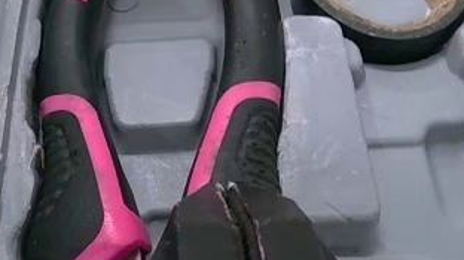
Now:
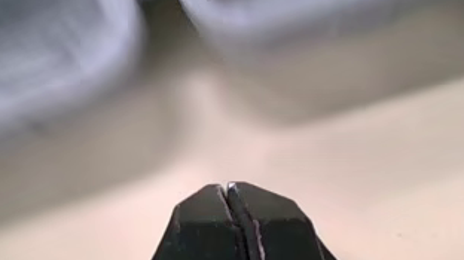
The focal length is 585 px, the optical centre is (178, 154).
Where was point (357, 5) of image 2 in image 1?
out of view
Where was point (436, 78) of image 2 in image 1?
out of view
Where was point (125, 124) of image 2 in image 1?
out of view
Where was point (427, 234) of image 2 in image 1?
out of view
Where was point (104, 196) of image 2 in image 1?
out of view
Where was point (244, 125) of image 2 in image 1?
out of view
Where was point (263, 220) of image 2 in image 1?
on the gripper
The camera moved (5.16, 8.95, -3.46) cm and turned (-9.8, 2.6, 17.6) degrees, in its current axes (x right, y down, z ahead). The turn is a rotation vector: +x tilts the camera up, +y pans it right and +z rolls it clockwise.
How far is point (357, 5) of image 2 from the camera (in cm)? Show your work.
Match in image 1: out of view, so can't triangulate
Estimated depth ≈ 11.4 cm
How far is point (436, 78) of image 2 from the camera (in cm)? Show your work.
Match in image 1: out of view, so can't triangulate
Estimated depth ≈ 12.4 cm
